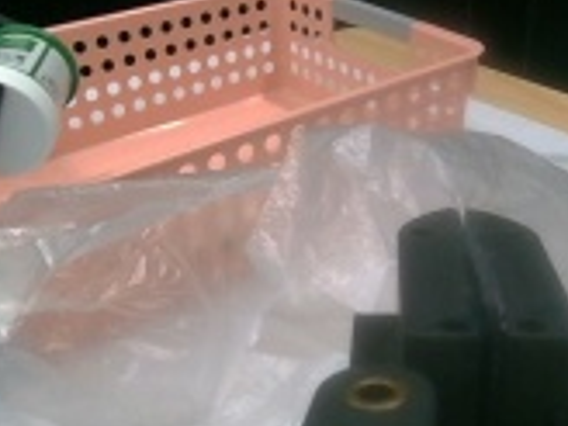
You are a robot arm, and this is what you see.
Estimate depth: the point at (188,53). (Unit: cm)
~54.6 cm
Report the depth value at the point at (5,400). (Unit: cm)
~32.7 cm
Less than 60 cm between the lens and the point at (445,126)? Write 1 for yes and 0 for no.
1
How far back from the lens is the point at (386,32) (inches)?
~19.0 in
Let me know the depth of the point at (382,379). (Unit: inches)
~2.9 in
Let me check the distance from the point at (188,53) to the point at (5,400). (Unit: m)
~0.293 m
